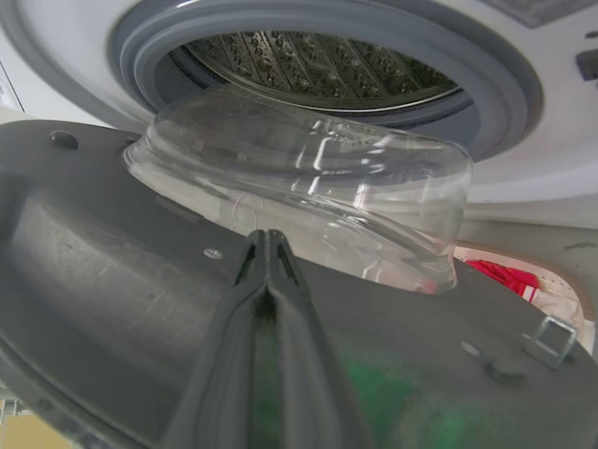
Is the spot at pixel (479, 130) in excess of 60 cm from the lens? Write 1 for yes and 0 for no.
0

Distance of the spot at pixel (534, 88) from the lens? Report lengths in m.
about 0.192 m

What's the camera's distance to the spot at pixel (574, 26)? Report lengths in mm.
about 138 mm

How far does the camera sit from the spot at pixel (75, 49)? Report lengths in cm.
about 21.1 cm

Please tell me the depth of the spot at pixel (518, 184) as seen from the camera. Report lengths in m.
about 0.353 m

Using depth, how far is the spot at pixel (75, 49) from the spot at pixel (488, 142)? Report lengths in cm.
about 34.3 cm

